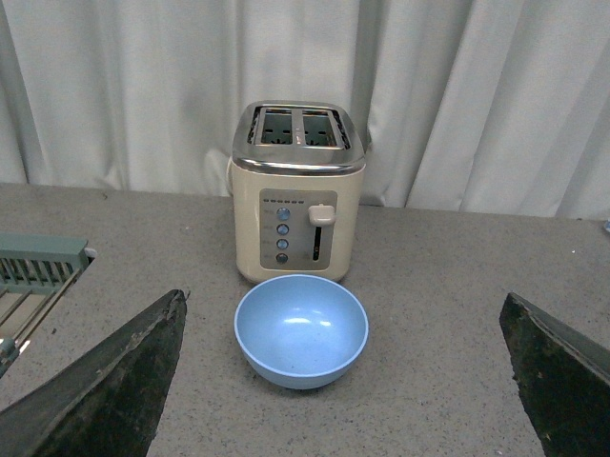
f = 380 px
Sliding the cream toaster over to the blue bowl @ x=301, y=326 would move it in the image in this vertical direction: down.
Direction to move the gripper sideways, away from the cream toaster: right.
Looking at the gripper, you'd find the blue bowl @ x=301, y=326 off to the left in this shot.
